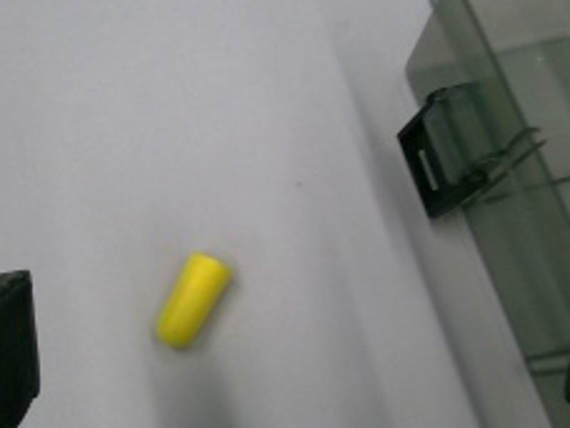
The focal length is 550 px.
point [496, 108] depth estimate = 13.0 cm
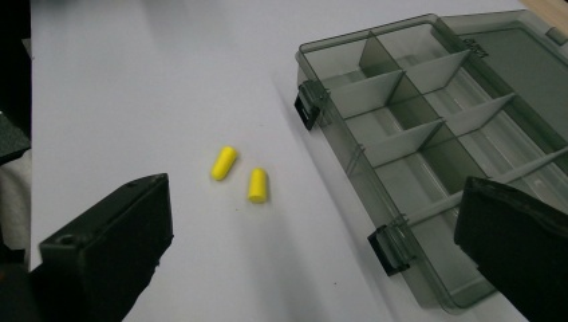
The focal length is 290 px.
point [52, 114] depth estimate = 24.0 cm
